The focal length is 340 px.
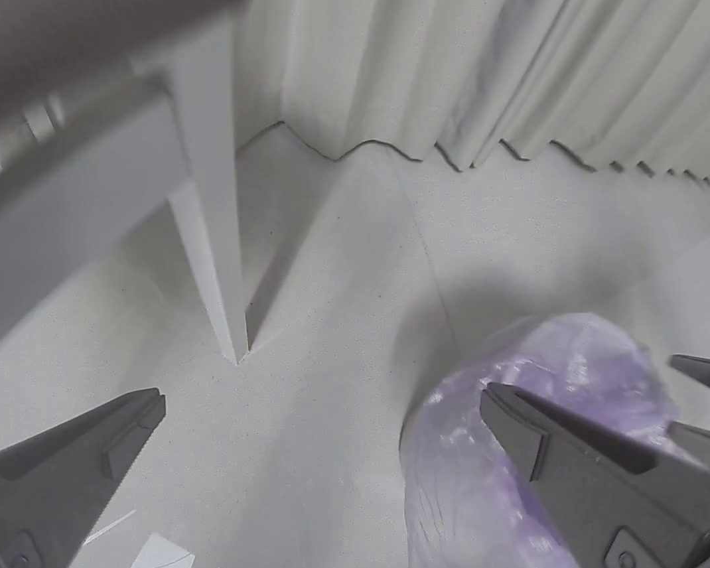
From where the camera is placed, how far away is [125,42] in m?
0.044

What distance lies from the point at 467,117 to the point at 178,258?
554mm

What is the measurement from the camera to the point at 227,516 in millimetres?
352

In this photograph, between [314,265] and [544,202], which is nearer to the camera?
[314,265]

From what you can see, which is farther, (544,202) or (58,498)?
(544,202)

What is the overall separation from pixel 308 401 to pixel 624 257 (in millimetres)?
800

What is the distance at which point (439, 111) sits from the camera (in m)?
0.545

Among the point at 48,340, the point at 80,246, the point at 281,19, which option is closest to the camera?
the point at 80,246

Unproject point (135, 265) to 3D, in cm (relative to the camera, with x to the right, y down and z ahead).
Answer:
(-31.8, -1.8, 43.9)

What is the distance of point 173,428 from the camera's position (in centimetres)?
37.5

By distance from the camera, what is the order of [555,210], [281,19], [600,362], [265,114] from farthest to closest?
1. [555,210]
2. [265,114]
3. [281,19]
4. [600,362]

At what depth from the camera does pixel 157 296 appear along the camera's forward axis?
1.417ft

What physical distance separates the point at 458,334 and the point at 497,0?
0.495 meters

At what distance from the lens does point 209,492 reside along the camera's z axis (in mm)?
357

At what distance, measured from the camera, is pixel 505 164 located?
2.459 ft

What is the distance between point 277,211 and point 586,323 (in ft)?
1.479

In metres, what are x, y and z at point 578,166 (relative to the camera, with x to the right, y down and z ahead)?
(0.639, -0.303, 0.842)

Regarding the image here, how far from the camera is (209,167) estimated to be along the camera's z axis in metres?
0.124

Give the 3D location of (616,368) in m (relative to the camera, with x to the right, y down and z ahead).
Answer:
(0.256, 0.090, 0.295)

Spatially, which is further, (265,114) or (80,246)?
(265,114)

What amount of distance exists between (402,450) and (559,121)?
0.726 meters

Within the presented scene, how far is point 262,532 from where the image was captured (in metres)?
0.355

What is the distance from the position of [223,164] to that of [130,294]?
39.5 centimetres
